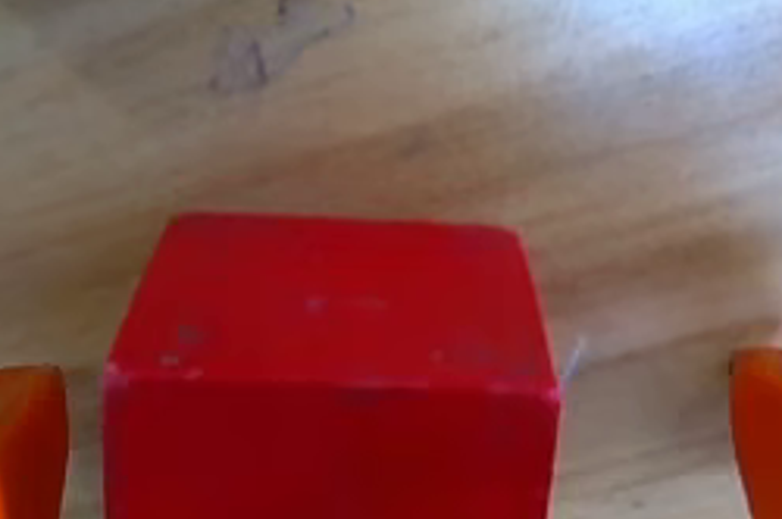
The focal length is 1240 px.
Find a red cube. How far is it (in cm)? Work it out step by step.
Pixel: (333, 389)
Opposite edges: (103, 465), (550, 472)
Size in pixels = √((550 − 103)² + (472 − 465)²) = 447 px
True size ≈ 3.9 cm
Distance from the camera = focal length × true size / size in pixels = 1240 × 3.9 / 447 = 10.8 cm
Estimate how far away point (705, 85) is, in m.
0.133
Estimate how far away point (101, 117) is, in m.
0.137
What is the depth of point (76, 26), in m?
0.133
